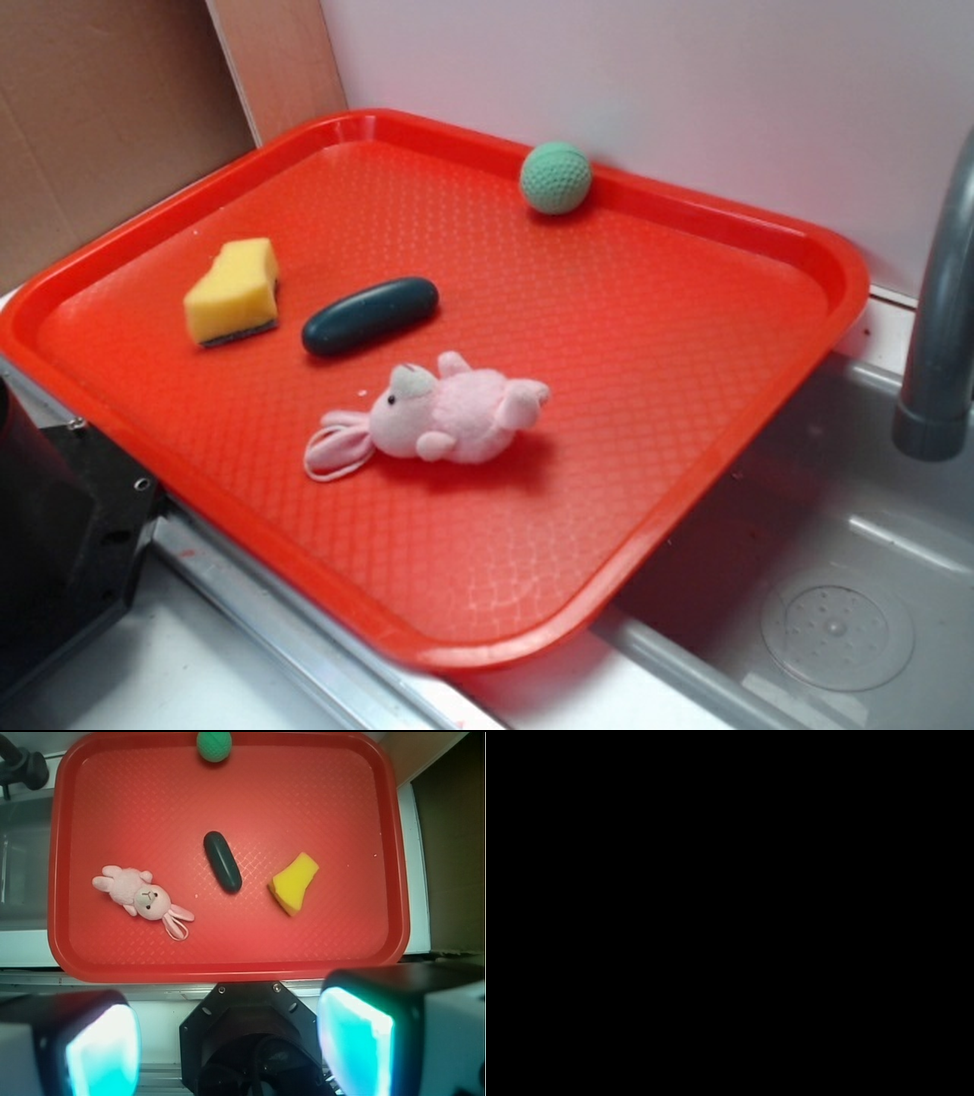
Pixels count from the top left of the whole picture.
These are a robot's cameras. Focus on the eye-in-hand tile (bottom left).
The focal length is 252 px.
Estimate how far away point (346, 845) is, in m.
0.295
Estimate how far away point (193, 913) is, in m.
0.284
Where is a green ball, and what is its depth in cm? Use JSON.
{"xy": [213, 746], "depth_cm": 27.0}
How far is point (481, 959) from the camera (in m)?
0.231
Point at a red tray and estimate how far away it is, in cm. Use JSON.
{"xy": [341, 823], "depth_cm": 29.6}
